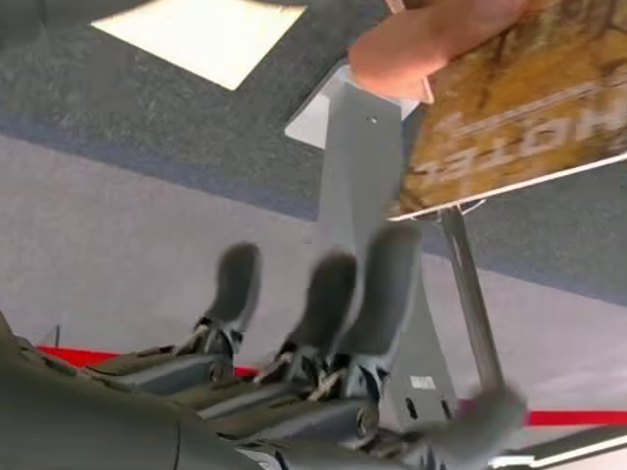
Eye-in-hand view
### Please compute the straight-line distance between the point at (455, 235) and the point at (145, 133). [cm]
104

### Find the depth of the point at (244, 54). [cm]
59

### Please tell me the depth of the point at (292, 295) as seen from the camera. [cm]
281

